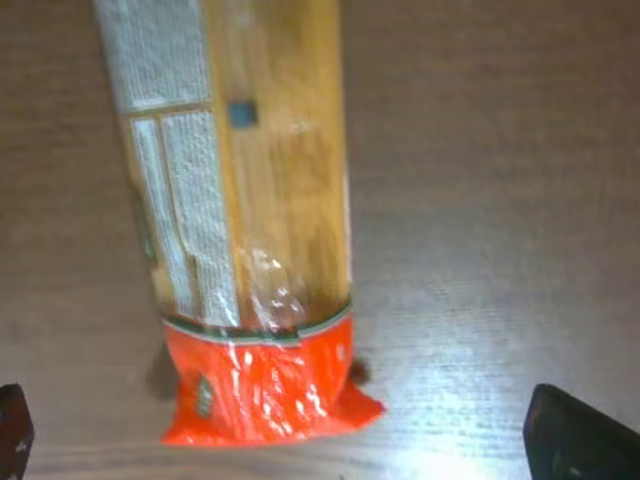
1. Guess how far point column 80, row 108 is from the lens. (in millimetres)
184
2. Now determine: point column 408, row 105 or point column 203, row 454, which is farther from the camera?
point column 203, row 454
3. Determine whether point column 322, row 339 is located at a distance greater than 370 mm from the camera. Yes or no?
no
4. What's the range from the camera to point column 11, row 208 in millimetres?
193
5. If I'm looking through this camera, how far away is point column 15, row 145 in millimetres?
186
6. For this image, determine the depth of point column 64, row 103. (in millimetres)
183
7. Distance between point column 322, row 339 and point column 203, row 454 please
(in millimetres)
108
